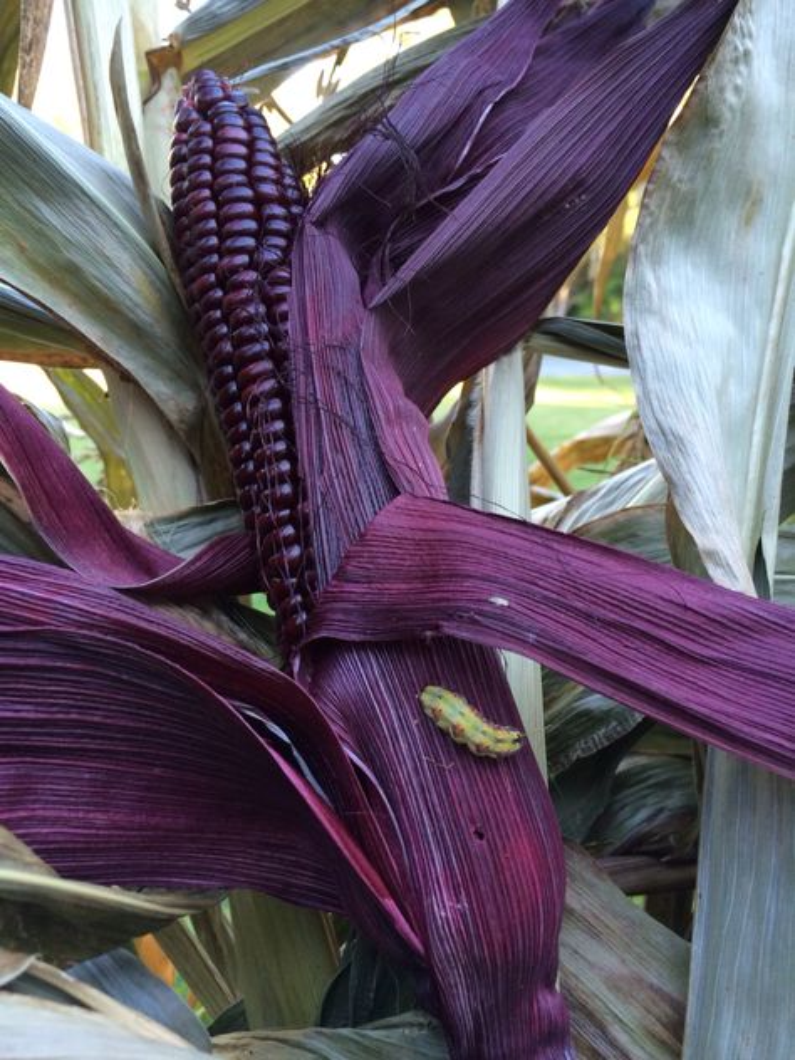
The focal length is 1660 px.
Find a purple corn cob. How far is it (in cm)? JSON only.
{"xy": [247, 317], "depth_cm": 52.6}
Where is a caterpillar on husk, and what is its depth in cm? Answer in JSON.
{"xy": [468, 723], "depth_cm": 45.4}
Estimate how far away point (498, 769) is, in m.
0.456
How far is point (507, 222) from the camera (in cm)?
52.7
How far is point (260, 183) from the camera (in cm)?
54.5
